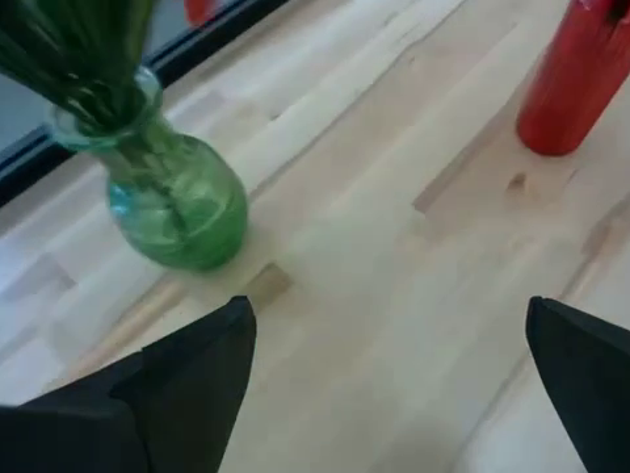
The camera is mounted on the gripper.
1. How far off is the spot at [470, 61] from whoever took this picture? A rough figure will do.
35 centimeters.
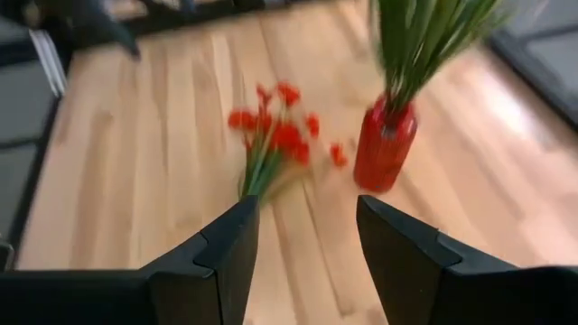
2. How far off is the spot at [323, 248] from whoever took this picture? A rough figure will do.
33 centimeters.
